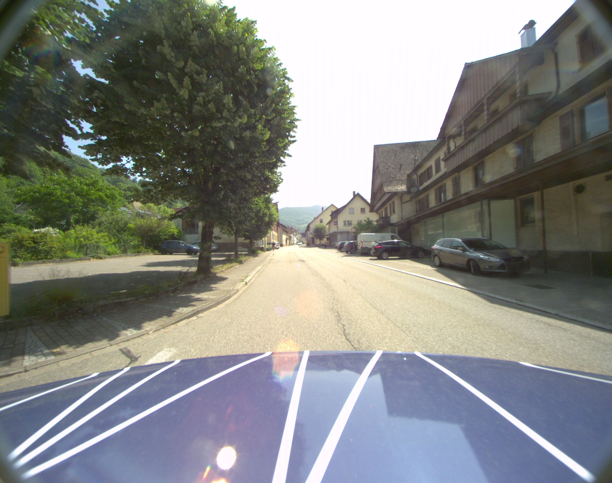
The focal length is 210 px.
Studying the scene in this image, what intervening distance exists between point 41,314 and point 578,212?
15321 millimetres

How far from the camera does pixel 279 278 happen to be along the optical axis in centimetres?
990

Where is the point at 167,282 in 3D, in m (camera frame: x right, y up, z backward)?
(-5.25, -1.47, -8.09)

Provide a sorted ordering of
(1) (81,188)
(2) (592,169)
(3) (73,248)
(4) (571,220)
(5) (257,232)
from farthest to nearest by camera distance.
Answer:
1. (1) (81,188)
2. (5) (257,232)
3. (3) (73,248)
4. (4) (571,220)
5. (2) (592,169)

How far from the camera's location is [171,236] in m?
24.7

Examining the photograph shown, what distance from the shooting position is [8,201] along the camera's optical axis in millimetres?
53115

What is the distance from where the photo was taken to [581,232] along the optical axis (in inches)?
303

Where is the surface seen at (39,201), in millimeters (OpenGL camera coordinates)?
(-37669, 5997, -30238)

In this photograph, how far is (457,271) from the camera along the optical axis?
33.8 ft

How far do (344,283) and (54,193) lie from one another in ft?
142

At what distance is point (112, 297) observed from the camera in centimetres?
613

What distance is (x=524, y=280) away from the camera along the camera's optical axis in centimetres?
772

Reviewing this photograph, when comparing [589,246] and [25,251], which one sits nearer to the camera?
[589,246]

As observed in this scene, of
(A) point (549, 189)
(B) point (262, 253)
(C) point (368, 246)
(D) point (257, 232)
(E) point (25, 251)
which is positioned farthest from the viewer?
(B) point (262, 253)

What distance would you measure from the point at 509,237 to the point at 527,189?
3.42 metres

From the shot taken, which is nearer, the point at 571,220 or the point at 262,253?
the point at 571,220

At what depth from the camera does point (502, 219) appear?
11295 millimetres

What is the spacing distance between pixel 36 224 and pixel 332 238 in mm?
50969

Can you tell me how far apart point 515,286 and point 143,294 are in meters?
11.3

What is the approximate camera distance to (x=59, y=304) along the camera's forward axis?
4.14m

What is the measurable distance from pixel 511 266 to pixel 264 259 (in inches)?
656

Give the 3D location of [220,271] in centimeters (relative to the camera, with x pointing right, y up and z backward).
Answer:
(-426, -135, -1056)

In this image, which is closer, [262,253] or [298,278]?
[298,278]
